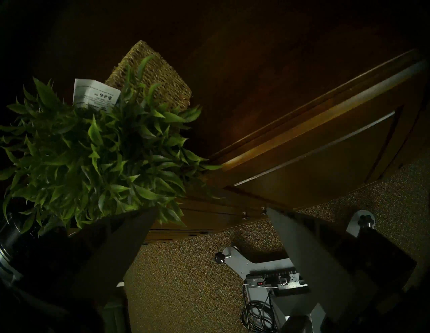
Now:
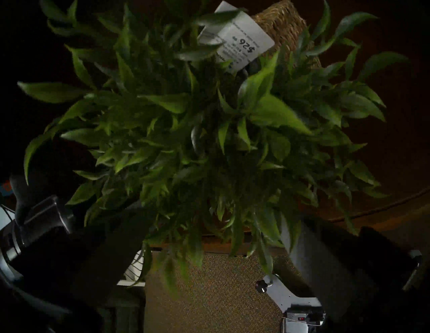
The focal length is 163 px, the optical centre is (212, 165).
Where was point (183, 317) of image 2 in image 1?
[163, 305]
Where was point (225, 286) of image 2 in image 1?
[194, 267]
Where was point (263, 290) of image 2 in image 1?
[222, 261]
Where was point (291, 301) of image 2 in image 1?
[249, 268]
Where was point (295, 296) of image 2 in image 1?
[252, 263]
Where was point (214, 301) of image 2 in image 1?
[187, 283]
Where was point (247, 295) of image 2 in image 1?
[214, 272]
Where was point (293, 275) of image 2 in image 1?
[249, 244]
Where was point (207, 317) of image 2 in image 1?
[183, 300]
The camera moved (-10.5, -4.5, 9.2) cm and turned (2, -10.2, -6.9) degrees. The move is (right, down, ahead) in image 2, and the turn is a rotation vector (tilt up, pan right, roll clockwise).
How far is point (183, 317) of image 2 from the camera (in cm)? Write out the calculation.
Same point in image 1: (163, 305)
Lens distortion: too large to triangulate
Depth ≈ 108.9 cm
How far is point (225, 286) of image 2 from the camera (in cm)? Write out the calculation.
Same point in image 1: (194, 267)
Lens distortion: too large to triangulate
Depth ≈ 98.6 cm
